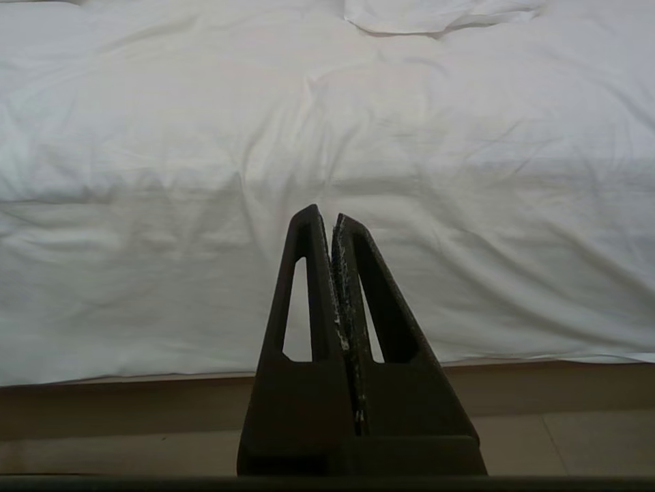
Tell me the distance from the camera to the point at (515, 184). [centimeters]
37.1 cm
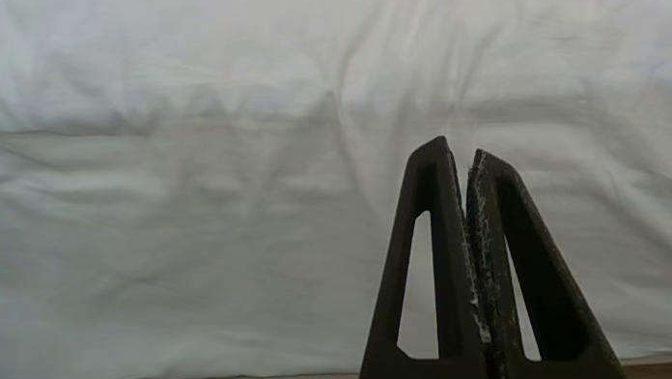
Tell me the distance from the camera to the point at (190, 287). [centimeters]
43.8 cm
